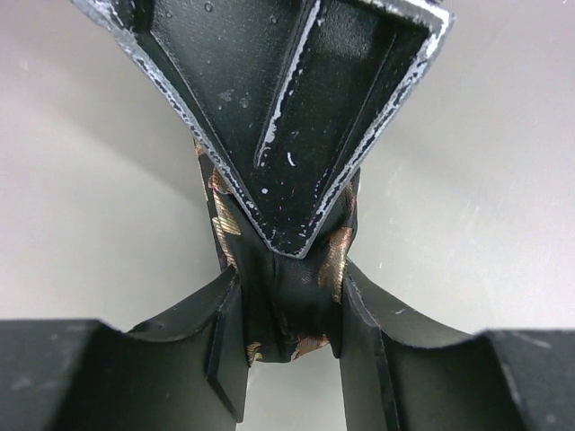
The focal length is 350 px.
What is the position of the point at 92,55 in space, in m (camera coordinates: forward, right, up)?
(0.157, -0.091, 0.073)

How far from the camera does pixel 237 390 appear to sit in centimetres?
10.0

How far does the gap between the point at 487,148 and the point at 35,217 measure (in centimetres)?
20.5

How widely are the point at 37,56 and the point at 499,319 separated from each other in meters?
0.239

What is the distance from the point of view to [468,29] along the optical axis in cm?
15.3

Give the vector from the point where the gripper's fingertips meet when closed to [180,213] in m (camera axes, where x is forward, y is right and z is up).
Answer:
(0.007, -0.051, 0.020)

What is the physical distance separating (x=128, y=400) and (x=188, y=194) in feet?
0.392

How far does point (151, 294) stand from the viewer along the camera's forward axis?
157 mm

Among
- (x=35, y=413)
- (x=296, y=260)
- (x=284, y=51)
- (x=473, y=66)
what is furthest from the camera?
(x=473, y=66)

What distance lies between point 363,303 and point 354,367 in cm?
1.8

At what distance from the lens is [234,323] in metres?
0.096

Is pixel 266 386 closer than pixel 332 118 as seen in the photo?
No

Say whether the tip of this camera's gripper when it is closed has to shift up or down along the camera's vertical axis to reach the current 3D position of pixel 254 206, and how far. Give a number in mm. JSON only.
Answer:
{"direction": "up", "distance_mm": 22}

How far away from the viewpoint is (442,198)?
0.154 meters

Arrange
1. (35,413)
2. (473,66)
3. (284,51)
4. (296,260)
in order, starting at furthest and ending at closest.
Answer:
(473,66)
(296,260)
(284,51)
(35,413)

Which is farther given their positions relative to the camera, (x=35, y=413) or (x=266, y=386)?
(x=266, y=386)

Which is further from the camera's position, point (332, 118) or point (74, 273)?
point (74, 273)

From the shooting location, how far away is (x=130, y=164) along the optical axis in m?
0.157

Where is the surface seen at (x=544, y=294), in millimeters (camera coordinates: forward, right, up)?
(153, 111, -35)

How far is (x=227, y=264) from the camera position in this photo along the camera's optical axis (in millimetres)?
129

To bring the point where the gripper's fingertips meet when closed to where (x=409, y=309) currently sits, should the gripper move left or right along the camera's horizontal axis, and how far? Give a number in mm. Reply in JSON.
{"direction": "right", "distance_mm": 28}

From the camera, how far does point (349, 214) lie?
0.117m

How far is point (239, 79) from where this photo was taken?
8.2cm

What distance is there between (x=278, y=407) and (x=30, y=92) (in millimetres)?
182

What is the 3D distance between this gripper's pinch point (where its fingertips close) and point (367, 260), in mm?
33

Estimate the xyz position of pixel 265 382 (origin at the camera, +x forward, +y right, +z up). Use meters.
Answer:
(0.156, -0.012, -0.075)

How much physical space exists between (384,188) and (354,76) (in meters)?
0.081
